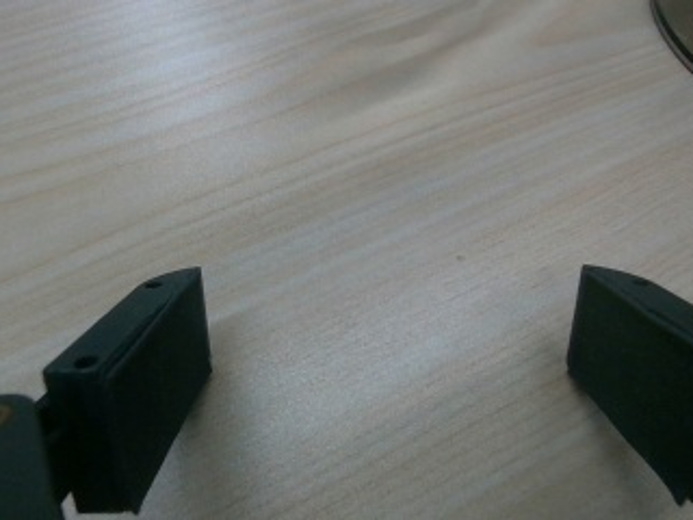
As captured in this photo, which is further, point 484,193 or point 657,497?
point 484,193

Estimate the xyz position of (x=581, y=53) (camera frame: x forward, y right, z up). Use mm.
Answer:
(153, 78, 68)

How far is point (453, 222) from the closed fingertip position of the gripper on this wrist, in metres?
0.025

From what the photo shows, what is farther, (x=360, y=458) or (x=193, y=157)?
(x=193, y=157)

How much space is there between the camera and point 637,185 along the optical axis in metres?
0.126

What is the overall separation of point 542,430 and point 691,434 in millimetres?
34

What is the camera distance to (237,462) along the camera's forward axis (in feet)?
0.302

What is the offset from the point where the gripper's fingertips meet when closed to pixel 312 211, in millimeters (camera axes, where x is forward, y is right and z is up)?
(9, -20, 20)

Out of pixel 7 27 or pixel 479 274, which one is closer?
pixel 479 274

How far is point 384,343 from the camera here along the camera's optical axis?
104 millimetres

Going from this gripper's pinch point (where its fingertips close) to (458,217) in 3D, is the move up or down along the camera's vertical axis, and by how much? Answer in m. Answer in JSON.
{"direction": "up", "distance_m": 0.018}

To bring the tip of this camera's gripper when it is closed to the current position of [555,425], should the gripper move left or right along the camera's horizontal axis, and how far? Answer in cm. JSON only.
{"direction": "right", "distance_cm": 3.2}

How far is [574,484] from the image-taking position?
9.0 centimetres

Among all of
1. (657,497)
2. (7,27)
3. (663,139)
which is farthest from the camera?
(7,27)

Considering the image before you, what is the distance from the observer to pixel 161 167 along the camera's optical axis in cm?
12.9

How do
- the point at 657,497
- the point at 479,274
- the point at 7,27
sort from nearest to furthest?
the point at 657,497, the point at 479,274, the point at 7,27

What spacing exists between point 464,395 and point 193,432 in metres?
0.056

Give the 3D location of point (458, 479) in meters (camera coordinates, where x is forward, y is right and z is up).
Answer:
(0.090, 0.022, -0.043)

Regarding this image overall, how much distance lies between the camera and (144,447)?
0.067 meters

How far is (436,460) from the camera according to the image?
9.2 centimetres

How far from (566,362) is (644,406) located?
0.100 ft

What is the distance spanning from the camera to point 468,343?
0.342ft

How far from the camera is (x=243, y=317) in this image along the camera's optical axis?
10.7cm

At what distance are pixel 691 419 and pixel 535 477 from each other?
3.6 cm

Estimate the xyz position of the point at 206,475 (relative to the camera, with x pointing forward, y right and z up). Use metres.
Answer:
(0.091, -0.027, -0.042)

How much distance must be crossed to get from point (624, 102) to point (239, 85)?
0.119 meters

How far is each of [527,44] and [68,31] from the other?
0.155 metres
